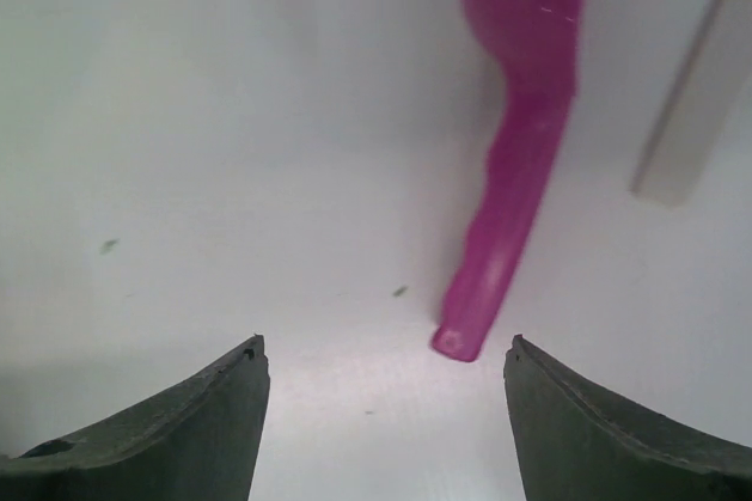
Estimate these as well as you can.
| the magenta plastic scoop seen at (x=524, y=29) z-depth | 159 millimetres |
| the magenta plastic scoop seen at (x=524, y=29) L/R | right |
